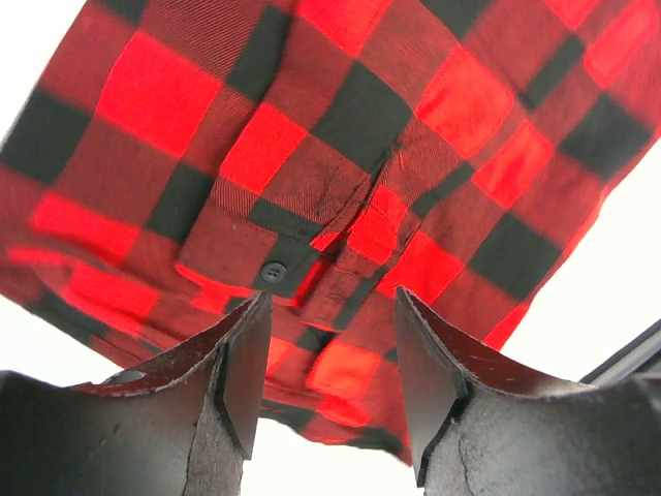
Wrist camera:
Say the depth of point [593, 72].
From where the picture was taken, point [593, 72] is about 8.1 inches away.
Report the depth value at point [229, 274].
The camera is separated from point [229, 274] by 8.0 inches.
Between point [18, 334] and point [168, 445], which is nearer the lens?
Of point [18, 334] and point [168, 445], the one nearer the lens is point [168, 445].
How far from the camera would you say point [525, 122] is?
Point [525, 122] has a depth from the camera of 8.3 inches.
what is distance of point [247, 334] to the camera
The camera is separated from point [247, 334] by 4.2 inches.
From the viewpoint of this shot, is point [162, 225] under 4 inches away?
no
What's the as-the-crow-flies distance from point [593, 72] to point [525, 122]?
The straight-line distance between point [593, 72] and point [525, 122] is 1.7 inches.
